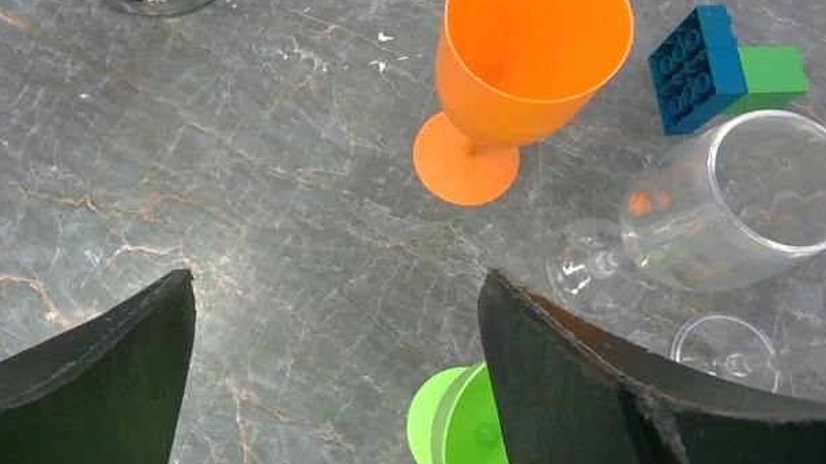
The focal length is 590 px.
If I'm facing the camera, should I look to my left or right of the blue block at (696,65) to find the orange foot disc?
Right.
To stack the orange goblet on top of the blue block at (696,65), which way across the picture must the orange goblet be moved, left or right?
Right.
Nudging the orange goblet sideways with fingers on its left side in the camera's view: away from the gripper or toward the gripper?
Away from the gripper.
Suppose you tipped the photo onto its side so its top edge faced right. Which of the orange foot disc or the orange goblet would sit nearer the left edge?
The orange foot disc.
